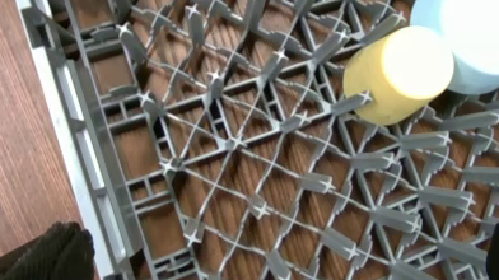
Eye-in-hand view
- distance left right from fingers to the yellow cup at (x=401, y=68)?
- 82 millimetres right
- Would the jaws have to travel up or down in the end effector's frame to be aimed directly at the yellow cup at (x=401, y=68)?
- down
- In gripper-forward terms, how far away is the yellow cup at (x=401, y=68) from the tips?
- 217 millimetres
